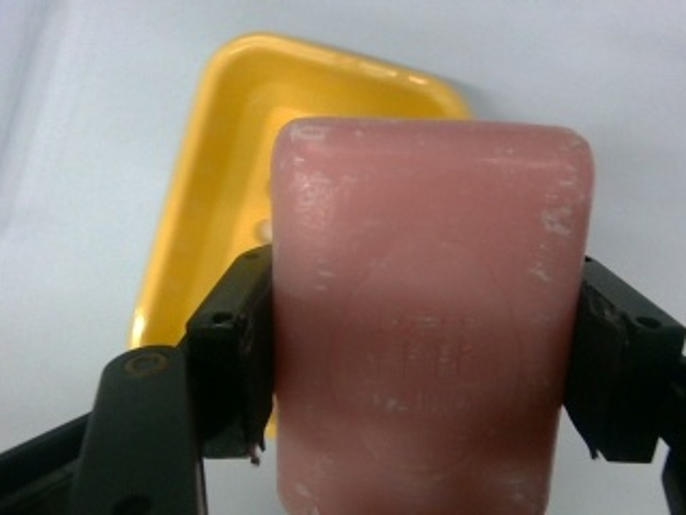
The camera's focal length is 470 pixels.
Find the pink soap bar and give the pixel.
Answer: column 429, row 312
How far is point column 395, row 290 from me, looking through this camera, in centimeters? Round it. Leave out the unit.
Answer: 7
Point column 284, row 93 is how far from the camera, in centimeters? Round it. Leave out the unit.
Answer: 17
